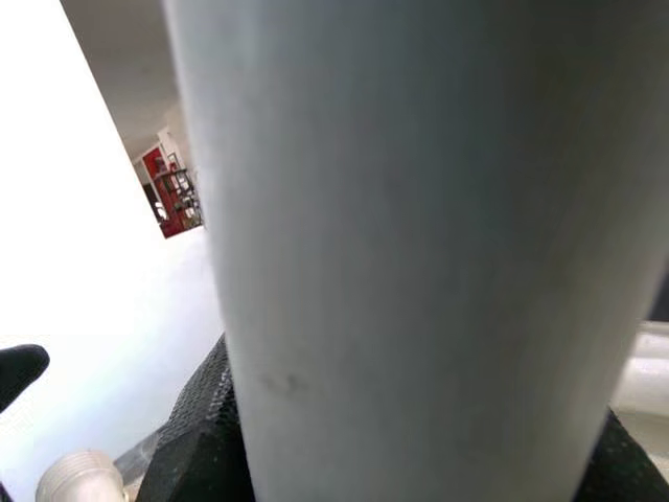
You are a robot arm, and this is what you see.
how far the spot at (415, 224) from the spot at (625, 234)
Report lengths in inches. Number only.
Answer: 1.1
Between the spot at (590, 246) and the spot at (454, 431), what's the distance? Report lengths in inches. Number only.
Answer: 1.1
How far does the spot at (625, 234) lie from the point of view of this shot? Report lengths in inches. Number only.
Answer: 1.9
Need depth of the spot at (605, 241) from the camera. Report lengths in inches. Number only.
Answer: 1.8
Say the depth of the spot at (415, 224). Report lengths in inches. Number only.
Answer: 1.6
Does the spot at (454, 431) fall at a range of less than 5 inches from the camera? (yes/no)
Answer: yes
